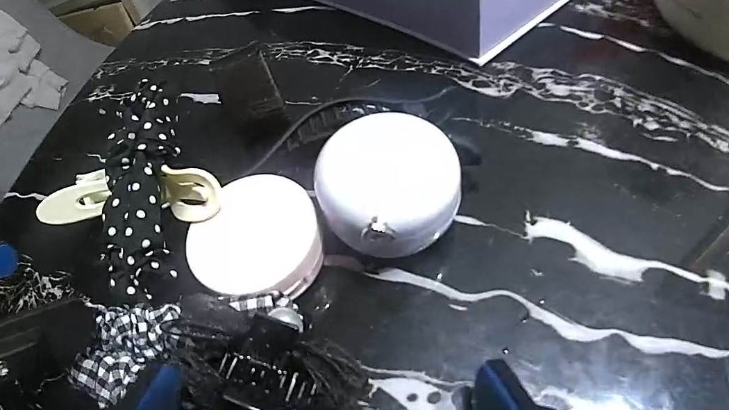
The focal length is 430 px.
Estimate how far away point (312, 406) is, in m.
0.122
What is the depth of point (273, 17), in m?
0.268
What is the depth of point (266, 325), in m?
0.125
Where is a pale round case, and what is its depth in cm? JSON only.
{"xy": [389, 197], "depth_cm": 13.0}
